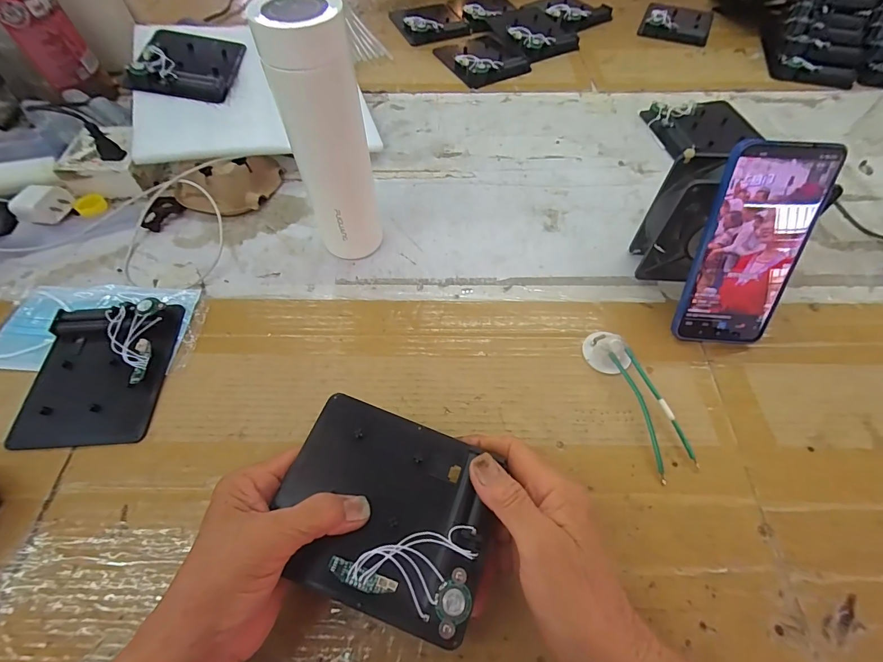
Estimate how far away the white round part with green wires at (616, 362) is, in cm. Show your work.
Edge pixels: (612, 332), (696, 465)
Physical span across the view ≈ 13.1 cm
Span in pixels = √((696 - 612)² + (465 - 332)²) = 157 px
Focal length ≈ 410 px
Distance from the camera = focal length × physical span / span in pixels = 410 × 13.1 / 157 = 34.2 cm
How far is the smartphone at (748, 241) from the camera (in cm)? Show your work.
Edge pixels: (793, 141), (714, 341)
Physical span across the view ≈ 17.5 cm
Span in pixels = √((793 - 714)² + (341 - 141)²) = 215 px
Distance from the camera = focal length × physical span / span in pixels = 410 × 17.5 / 215 = 33.4 cm
